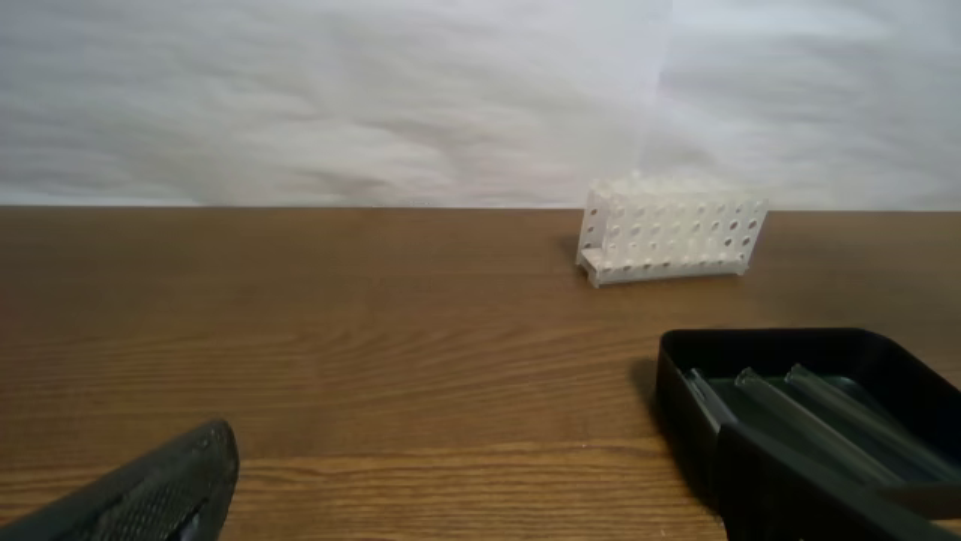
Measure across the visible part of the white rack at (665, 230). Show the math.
Real size ~ 17.7 cm
Edge pixels: (580, 234), (763, 219)
Apparent size = sqrt((763 - 580)**2 + (234 - 219)**2) = 184 px
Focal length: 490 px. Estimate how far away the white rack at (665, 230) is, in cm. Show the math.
Distance from the camera = focal length * real size / apparent size = 490 * 17.7 / 184 = 47.1 cm
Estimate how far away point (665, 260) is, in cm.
48.2
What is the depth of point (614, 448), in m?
0.312
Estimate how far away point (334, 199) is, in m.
0.614
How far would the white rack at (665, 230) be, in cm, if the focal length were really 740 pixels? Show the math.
Distance from the camera = focal length * real size / apparent size = 740 * 17.7 / 184 = 71.2 cm
